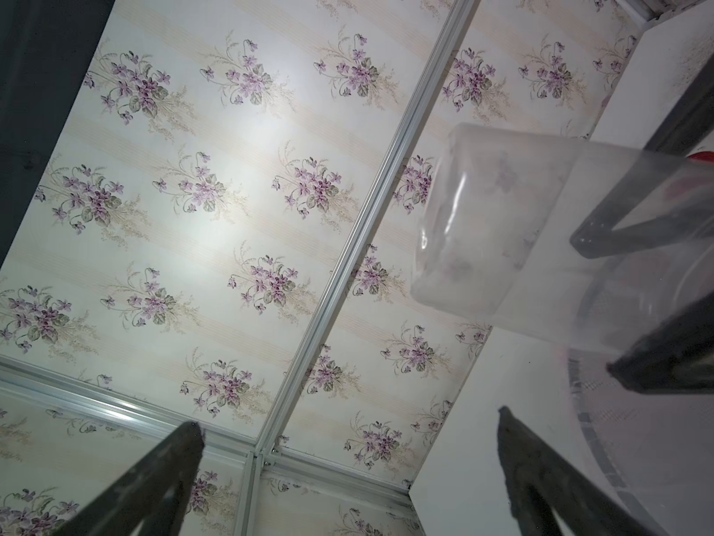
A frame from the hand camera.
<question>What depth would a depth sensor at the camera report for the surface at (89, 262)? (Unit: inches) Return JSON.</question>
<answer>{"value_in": 21.8}</answer>
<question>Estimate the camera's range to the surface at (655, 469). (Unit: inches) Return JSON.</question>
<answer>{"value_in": 7.9}</answer>
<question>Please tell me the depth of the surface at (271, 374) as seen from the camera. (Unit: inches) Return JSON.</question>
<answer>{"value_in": 25.9}</answer>
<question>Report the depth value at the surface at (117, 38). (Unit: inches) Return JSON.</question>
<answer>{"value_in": 20.4}</answer>
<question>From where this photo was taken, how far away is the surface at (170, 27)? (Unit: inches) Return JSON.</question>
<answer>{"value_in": 20.9}</answer>
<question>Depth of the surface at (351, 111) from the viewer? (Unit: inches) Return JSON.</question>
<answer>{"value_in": 24.2}</answer>
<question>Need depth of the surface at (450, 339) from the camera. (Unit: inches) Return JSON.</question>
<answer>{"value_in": 28.8}</answer>
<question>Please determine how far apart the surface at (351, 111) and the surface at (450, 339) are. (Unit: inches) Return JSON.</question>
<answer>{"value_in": 21.0}</answer>
